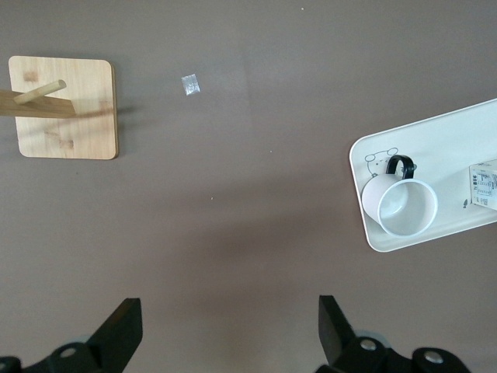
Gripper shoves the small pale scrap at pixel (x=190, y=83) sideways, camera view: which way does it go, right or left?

Left

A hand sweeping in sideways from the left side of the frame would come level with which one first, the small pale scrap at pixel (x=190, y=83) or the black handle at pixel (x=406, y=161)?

The small pale scrap

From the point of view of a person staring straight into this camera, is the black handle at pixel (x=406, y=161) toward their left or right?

Left

